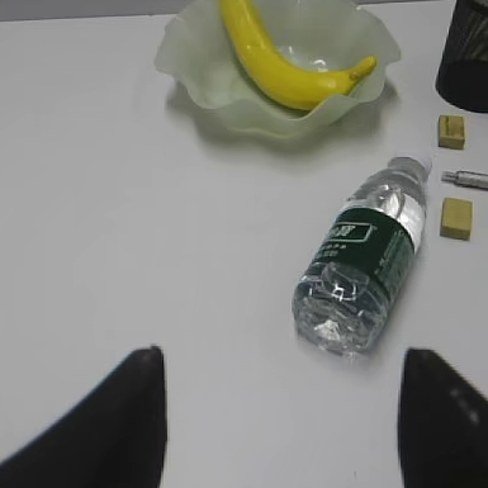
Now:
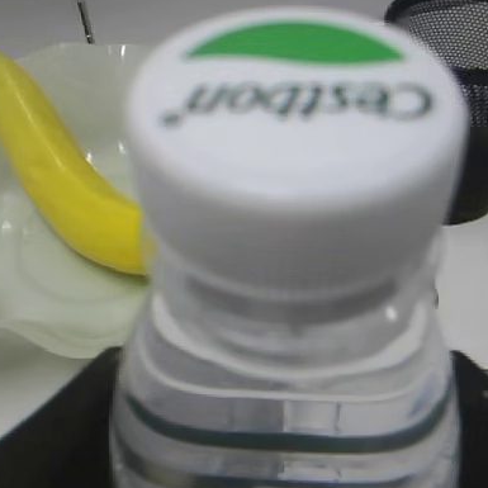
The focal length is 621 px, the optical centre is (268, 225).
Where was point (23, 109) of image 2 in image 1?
[245, 14]
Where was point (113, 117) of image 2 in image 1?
[287, 30]
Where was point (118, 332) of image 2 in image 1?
[289, 129]
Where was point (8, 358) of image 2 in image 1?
[228, 137]
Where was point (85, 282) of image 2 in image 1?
[267, 111]
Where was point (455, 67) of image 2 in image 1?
out of view
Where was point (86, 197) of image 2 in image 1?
[277, 62]
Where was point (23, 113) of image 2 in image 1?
[245, 16]
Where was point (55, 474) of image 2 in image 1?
on the gripper
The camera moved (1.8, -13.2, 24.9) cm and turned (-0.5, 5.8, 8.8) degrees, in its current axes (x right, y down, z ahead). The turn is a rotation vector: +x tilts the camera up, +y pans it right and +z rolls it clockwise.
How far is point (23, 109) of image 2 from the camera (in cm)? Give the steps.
Match in image 1: (245, 14)
Lens distortion: small
With the camera's turn undone = (245, 14) rotated by (0.5, -5.8, -8.8) degrees = (149, 16)
Disparity in x = 149 - 23 = 126 px
Pixels from centre = 149 - 268 = -119 px
Depth = (focal length × move right - pixels from centre × move ahead) / disparity = (621 × 1.8 - (-119) × 24.9) / 126 = (1117.8 - (-2963.1)) / 126 = 4080.9 / 126 = 32.4 cm
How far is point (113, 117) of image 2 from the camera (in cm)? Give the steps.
Match in image 1: (287, 30)
Lens distortion: small
With the camera's turn undone = (287, 30) rotated by (0.5, -5.8, -8.8) degrees = (194, 27)
Disparity in y = 27 - 117 = -90 px
Pixels from centre = 27 - 225 = -198 px
Depth = (focal length × move down - pixels from centre × move ahead) / disparity = (621 × (-13.2) - (-198) × 24.9) / (-90) = (-8197.2 - (-4930.2)) / (-90) = -3267 / (-90) = 36.3 cm
